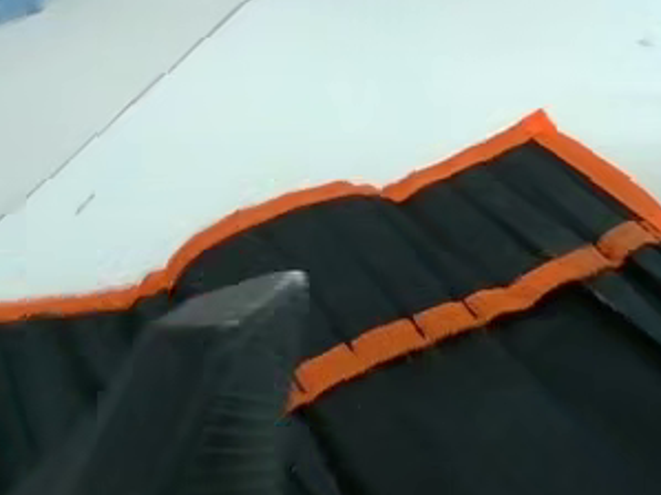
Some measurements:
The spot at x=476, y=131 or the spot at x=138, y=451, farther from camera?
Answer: The spot at x=476, y=131
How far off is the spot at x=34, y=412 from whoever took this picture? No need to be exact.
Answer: Roughly 0.22 meters
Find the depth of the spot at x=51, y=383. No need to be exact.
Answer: Roughly 0.23 meters
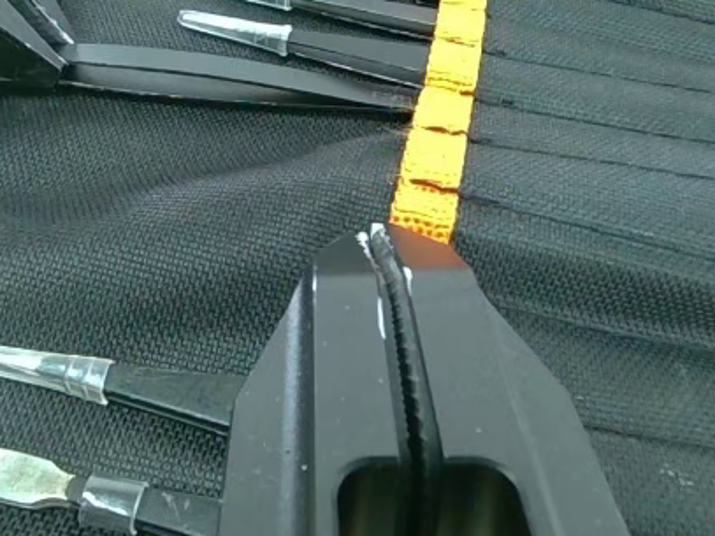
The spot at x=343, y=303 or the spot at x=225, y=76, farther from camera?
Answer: The spot at x=225, y=76
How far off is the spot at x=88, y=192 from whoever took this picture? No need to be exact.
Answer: Roughly 0.11 meters
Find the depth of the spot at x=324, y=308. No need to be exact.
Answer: Roughly 0.07 meters
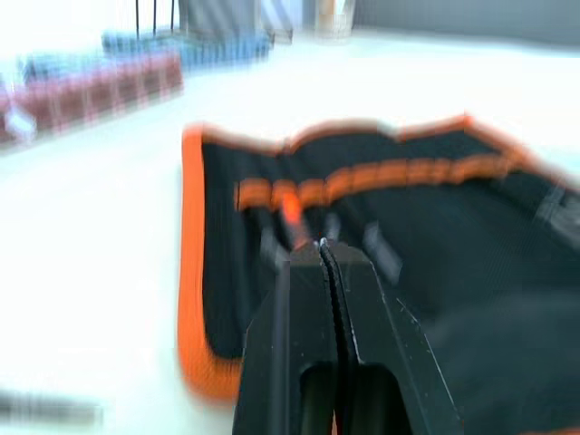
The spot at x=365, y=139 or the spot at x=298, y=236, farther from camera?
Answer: The spot at x=365, y=139
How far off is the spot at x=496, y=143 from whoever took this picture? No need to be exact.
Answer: Roughly 0.24 meters
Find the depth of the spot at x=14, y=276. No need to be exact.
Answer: Roughly 0.15 meters
